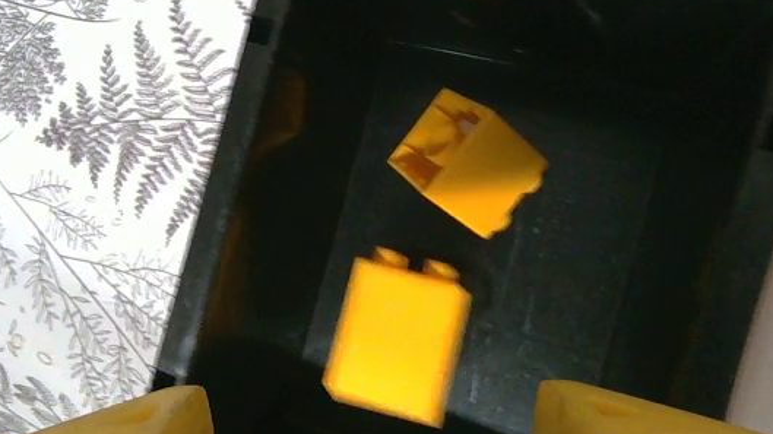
**Question:** If the end effector travels 39 mm straight along where it's pointed, does it stop short of the black bin at (252,222)?
**Answer:** Yes.

**Question:** To center the gripper on the black bin at (252,222), go left or right?
**Answer:** Left.

